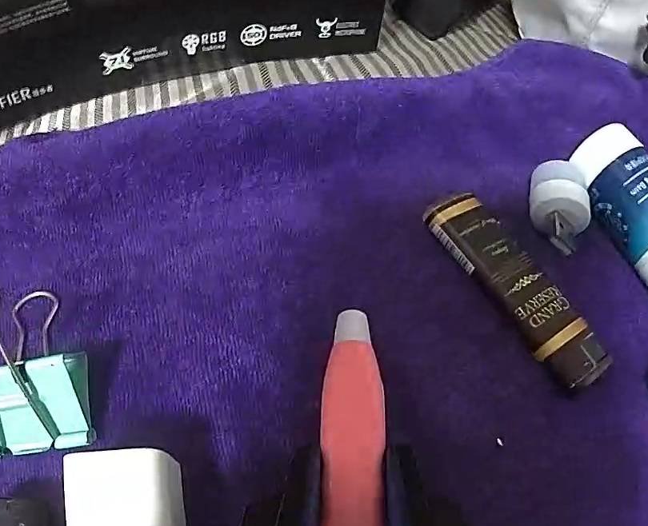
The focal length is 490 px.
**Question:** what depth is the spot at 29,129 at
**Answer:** 19.7 centimeters

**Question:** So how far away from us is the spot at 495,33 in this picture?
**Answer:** 27.2 centimeters

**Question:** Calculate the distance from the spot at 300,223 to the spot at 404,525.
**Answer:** 10.5 centimeters

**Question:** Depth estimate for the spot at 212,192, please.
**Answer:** 16.2 centimeters

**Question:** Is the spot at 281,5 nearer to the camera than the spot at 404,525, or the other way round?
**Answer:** the spot at 404,525

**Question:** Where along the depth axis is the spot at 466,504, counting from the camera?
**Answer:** 11.8 centimeters

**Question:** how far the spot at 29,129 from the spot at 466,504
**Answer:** 23.6 centimeters

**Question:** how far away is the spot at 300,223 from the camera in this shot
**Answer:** 16.4 centimeters

